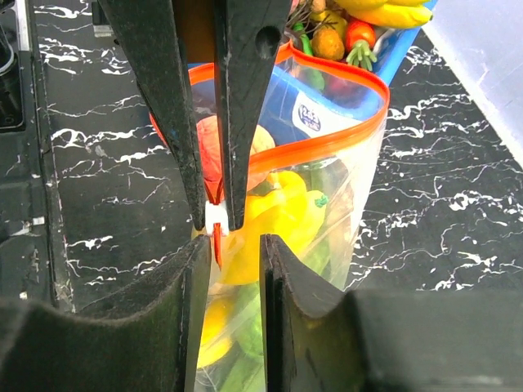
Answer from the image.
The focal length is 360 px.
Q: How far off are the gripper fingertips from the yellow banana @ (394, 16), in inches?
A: 17.2 inches from the fingertips.
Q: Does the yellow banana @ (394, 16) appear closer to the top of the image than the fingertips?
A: Yes.
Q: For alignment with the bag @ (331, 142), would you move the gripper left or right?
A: Hmm, right.
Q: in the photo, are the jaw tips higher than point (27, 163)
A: No.
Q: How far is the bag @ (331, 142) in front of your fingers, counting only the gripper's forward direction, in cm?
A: Looks like 4.5 centimetres.
